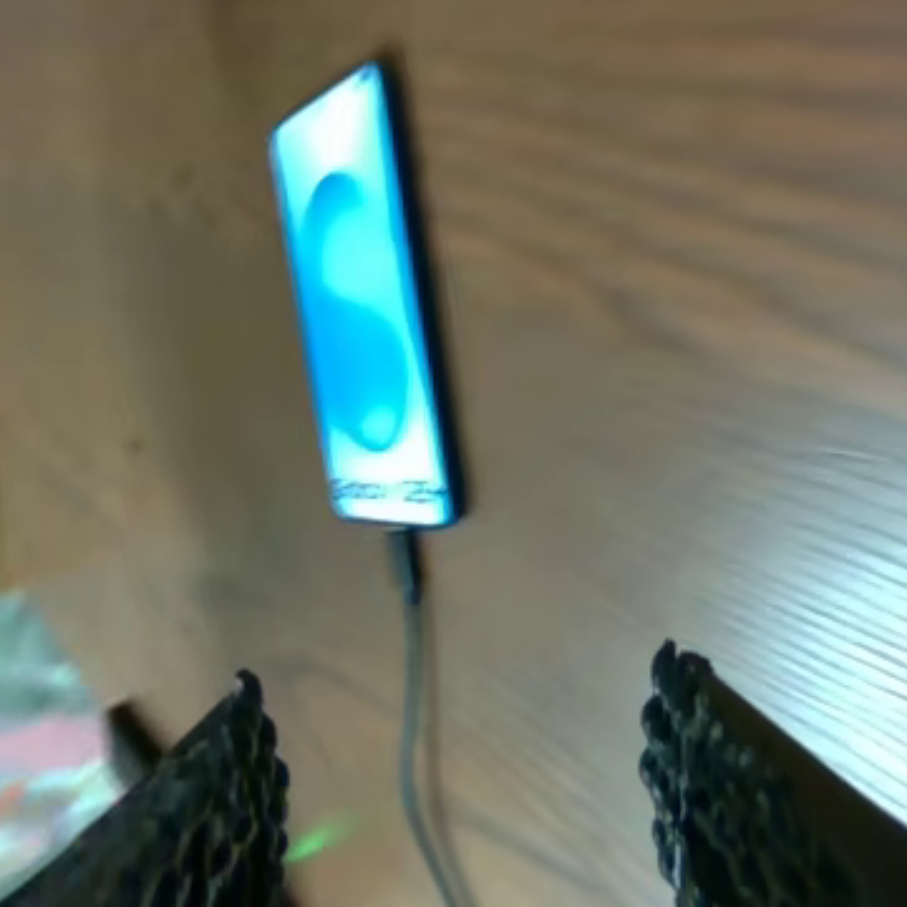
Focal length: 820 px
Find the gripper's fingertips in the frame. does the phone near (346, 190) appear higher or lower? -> The phone near (346, 190) is higher in the frame.
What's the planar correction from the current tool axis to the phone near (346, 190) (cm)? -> Move 3.2 centimetres left and 3.5 centimetres up.
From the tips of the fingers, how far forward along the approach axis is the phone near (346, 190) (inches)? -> Looks like 8.8 inches.
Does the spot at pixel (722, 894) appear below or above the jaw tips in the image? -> The spot at pixel (722, 894) appears below the jaw tips in the image.
